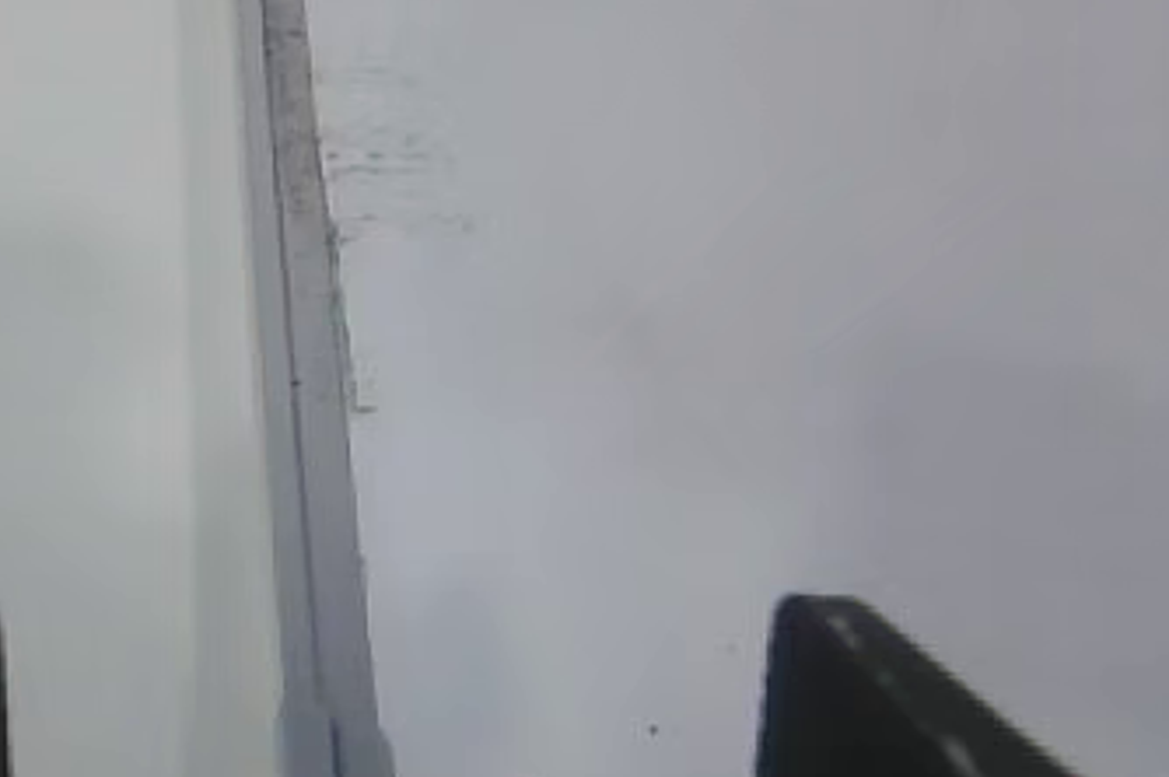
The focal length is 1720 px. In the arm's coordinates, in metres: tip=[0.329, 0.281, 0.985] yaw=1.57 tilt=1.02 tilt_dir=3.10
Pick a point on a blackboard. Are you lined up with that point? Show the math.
Blackboard: pixel (344, 540)
Going straight down, the gripper lands: below the image
Error right in the image ≈ 0.008 m
Error up in the image ≈ 0.118 m
Image right, in the arm's axes = (cos(yaw), sin(yaw)) = (cos(1.57), sin(1.57)) = (0.001, 1.000)
Image up, in the arm's axes = (-sin(yaw), cos(yaw)) = (-1.000, 0.001)
Move = error right × image right + error up × image up = 0.008 × (0.001, 1.000) + 0.118 × (-1.000, 0.001) = (-0.118, 0.008) m
Target = tip + move = (0.329, 0.281) + (-0.118, 0.008) = (0.211, 0.289) m
Length of the move = √((-0.118)² + 0.008²) = 0.118 m
Lined up (within 0.02 m)? 0.118 ≥ 0.02, so no
